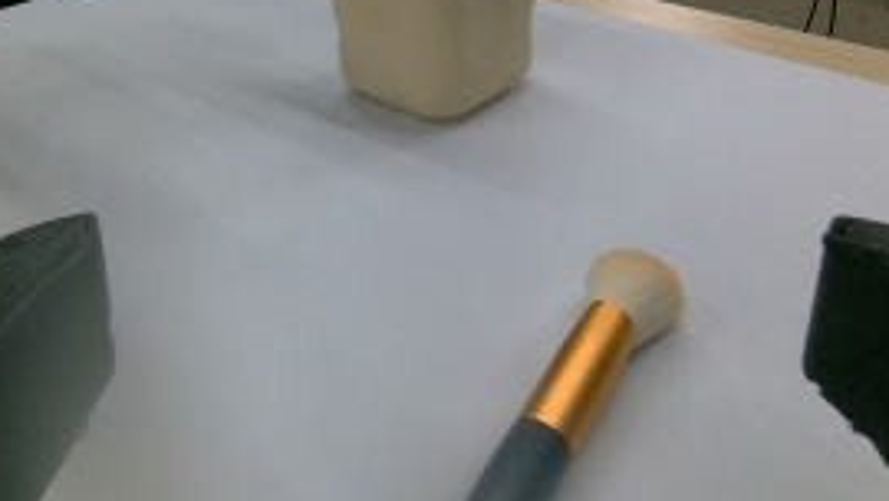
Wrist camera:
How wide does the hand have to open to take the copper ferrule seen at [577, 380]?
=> 1.8 cm.
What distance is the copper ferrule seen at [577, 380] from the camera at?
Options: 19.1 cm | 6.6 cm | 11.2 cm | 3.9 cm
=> 19.1 cm
